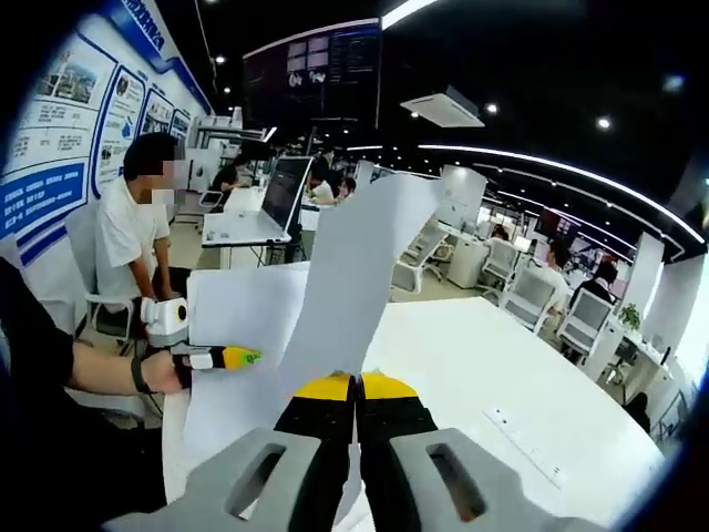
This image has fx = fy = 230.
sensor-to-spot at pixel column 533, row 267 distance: 1.63 metres.
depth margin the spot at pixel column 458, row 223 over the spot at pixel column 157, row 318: 4.65 metres.
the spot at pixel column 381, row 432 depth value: 0.06 metres.
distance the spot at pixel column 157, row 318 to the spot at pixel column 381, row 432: 0.35 metres.
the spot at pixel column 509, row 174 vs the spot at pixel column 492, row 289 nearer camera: The spot at pixel column 492, row 289.
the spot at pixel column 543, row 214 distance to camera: 2.04 metres.
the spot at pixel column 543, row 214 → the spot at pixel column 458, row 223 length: 2.88 metres.
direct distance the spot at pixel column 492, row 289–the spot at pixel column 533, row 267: 2.06 metres.
